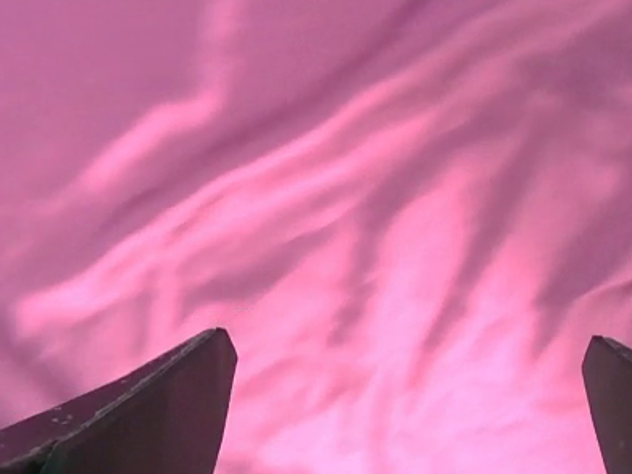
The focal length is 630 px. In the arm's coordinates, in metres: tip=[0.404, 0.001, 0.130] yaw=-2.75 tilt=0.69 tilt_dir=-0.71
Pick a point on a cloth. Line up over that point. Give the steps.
Cloth: pixel (387, 126)
Where the gripper would land: (508, 241)
Offset right in the image ~ -0.051 m
Offset up in the image ~ 0.045 m
Image right, in the arm's axes = (cos(yaw), sin(yaw)) = (cos(-2.75), sin(-2.75)) = (-0.924, -0.382)
Image up, in the arm's axes = (-sin(yaw), cos(yaw)) = (0.382, -0.924)
Move = offset right * image right + offset up * image up = -0.051 * (-0.924, -0.382) + 0.045 * (0.382, -0.924) = (0.064, -0.022) m
Goal = tip + move = (0.404, 0.001) + (0.064, -0.022) = (0.468, -0.021) m
Distance to move = sqrt(0.064**2 + (-0.022)**2) = 0.068 m
Lined up before moving (within 0.02 m)? 0.068 >= 0.02, so no
